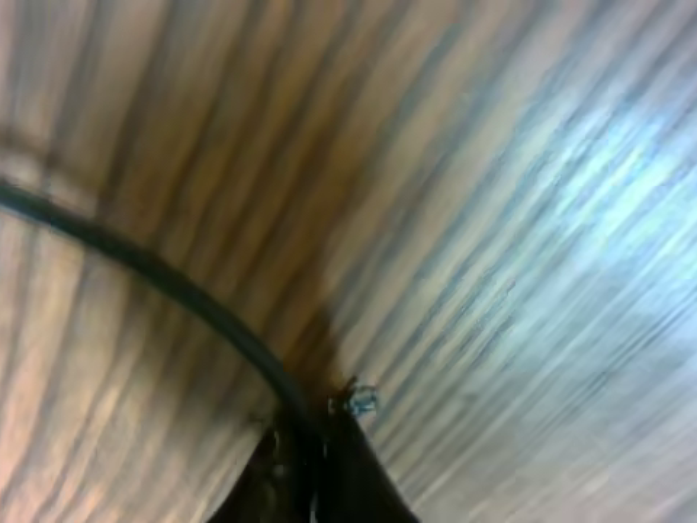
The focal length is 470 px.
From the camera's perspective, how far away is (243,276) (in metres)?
0.079

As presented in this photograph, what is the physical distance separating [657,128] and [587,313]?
3.1cm

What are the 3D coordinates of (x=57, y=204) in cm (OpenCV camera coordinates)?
(-4.6, -0.9, 7.2)

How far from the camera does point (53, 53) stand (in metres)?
0.061

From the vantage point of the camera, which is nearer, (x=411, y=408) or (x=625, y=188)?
(x=625, y=188)

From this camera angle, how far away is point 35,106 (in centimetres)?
6.5

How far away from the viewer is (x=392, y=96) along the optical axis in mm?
64

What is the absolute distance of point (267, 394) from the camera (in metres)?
0.092

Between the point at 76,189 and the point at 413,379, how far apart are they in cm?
6.7

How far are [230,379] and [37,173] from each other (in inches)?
1.91

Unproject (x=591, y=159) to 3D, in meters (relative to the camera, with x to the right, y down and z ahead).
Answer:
(0.035, -0.015, 0.069)

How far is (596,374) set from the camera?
0.292 ft

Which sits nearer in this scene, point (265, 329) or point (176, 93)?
point (176, 93)

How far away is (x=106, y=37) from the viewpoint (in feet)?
0.198

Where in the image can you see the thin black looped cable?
(113, 243)

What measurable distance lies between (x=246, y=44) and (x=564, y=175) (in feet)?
0.159

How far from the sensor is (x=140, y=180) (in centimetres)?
7.0
